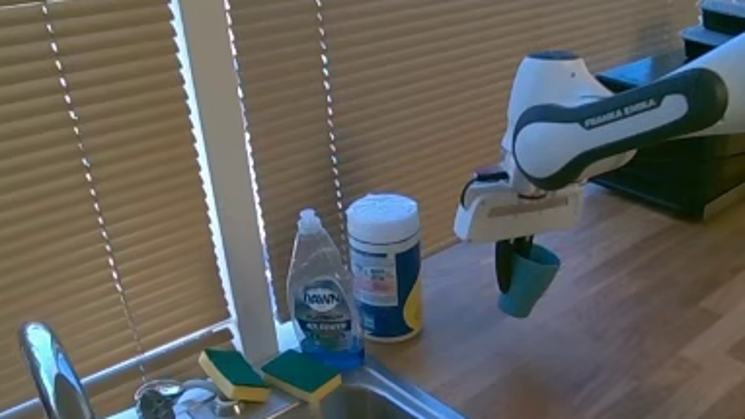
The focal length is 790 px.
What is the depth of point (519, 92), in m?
0.996
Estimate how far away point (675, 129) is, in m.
0.808
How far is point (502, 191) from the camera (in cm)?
104.9
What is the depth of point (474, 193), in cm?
103.9
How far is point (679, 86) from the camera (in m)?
0.794
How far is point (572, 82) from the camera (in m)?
0.968
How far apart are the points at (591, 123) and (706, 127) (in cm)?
12.1
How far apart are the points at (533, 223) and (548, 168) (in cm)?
21.6
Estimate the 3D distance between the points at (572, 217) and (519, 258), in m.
0.097
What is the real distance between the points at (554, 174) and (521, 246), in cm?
24.3
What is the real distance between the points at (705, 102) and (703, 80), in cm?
2.1
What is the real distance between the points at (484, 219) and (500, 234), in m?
0.042
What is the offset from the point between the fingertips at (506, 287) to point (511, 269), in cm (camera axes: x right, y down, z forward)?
0.6, -2.5, -2.8
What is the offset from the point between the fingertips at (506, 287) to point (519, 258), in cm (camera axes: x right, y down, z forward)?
1.7, -4.2, -3.2
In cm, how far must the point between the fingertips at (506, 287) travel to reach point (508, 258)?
6.1
